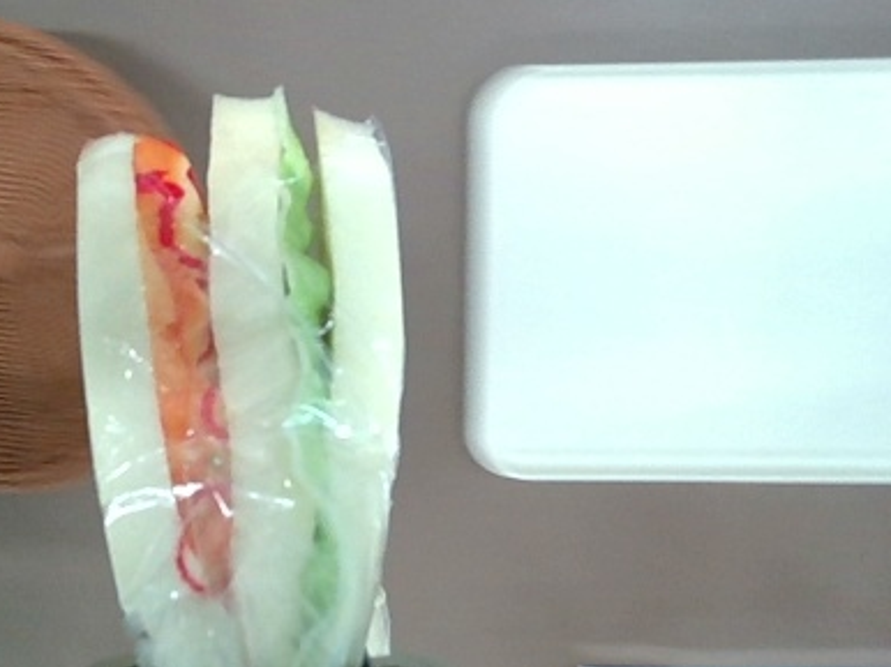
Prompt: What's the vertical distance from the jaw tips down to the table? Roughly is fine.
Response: 0.41 meters

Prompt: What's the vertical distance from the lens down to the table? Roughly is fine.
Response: 0.56 meters

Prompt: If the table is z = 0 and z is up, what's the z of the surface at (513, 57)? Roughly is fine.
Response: 0.00 meters

